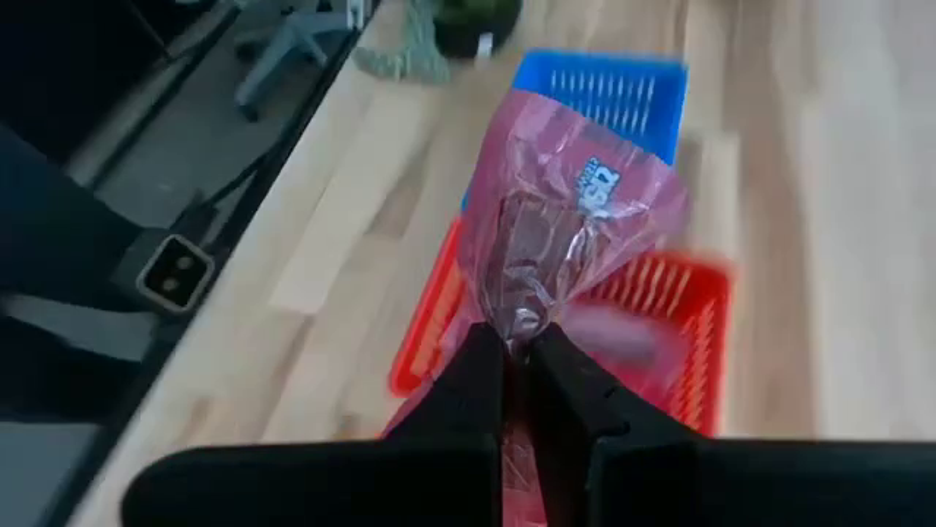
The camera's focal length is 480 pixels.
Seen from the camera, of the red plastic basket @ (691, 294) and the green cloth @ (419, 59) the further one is the green cloth.
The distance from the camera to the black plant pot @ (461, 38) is 410 mm.
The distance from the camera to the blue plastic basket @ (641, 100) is 345 mm.
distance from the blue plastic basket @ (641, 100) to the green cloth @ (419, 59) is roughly 202 mm
